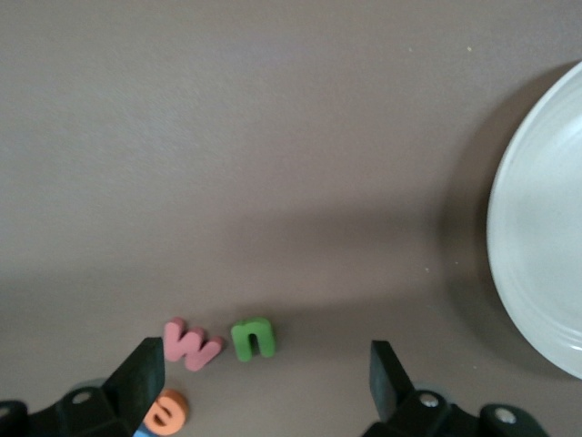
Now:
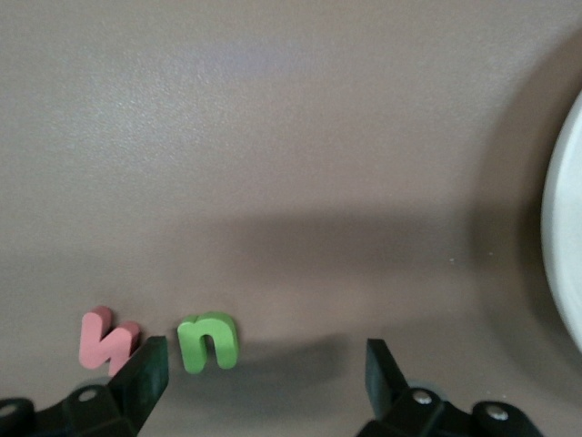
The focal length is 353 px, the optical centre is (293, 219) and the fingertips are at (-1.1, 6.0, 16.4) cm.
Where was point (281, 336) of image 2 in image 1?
[305, 330]
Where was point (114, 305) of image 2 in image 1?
[185, 315]
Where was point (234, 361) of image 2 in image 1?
[272, 351]
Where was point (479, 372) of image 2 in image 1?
[456, 350]
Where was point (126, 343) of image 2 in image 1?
[196, 344]
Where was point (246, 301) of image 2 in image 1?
[278, 300]
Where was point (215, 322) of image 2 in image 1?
[258, 324]
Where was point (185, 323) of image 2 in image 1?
[236, 326]
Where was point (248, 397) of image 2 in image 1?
[284, 377]
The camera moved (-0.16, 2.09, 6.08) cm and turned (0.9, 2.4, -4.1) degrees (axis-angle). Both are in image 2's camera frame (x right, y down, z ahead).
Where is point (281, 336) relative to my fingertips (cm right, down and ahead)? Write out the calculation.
Same point in image 1: (305, 330)
Lens distortion: small
Without the rotation = (305, 330) rotated by (-0.9, -2.4, 4.1) degrees = (282, 336)
Disparity in x = 282 - 281 = 1 px, too small to triangulate
Depth by eye: about 16.1 cm
Right of the camera = (x - centre x) * depth / focal length = (281 - 293) * 16.1 / 353 = -0.5 cm
Down from the camera = (y - centre y) * depth / focal length = (336 - 219) * 16.1 / 353 = 5.3 cm
From the fingertips = (right, down, depth) - fingertips = (-0.5, 5.3, 16.1) - (-1.1, 6.0, 16.4) = (0.6, -0.7, -0.3) cm
Would the fingertips close on that exact spot? yes
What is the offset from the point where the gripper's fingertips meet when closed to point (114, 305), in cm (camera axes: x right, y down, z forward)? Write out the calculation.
Same point in image 1: (185, 315)
Lens distortion: small
Without the rotation = (185, 315) rotated by (-0.9, -2.4, 4.1) degrees = (161, 314)
Disparity in x = 161 - 114 = 47 px
Pixels from centre = 161 - 293 = -132 px
Depth = (focal length * move right - pixels from centre * move ahead) / disparity = (353 * (-0.16) - (-132) * 6.08) / 47 = (-56.48 - (-802.56)) / 47 = 746.08 / 47 = 15.9 cm
Right of the camera = (x - centre x) * depth / focal length = (114 - 293) * 15.9 / 353 = -8.1 cm
Down from the camera = (y - centre y) * depth / focal length = (305 - 219) * 15.9 / 353 = 3.9 cm
From the fingertips = (right, down, depth) - fingertips = (-8.1, 3.9, 15.9) - (-1.1, 6.0, 16.4) = (-7.0, -2.1, -0.5) cm
Would the fingertips close on that exact spot? no
